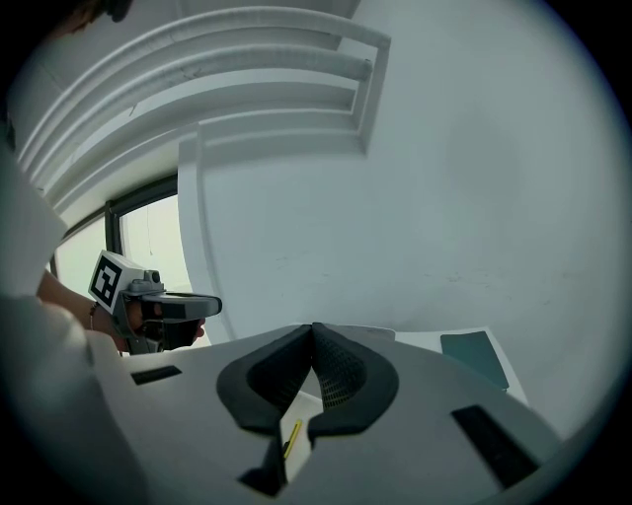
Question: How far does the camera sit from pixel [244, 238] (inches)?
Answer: That's 25.7 in.

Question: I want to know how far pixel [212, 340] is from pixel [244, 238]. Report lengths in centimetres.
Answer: It's about 52.9 cm.

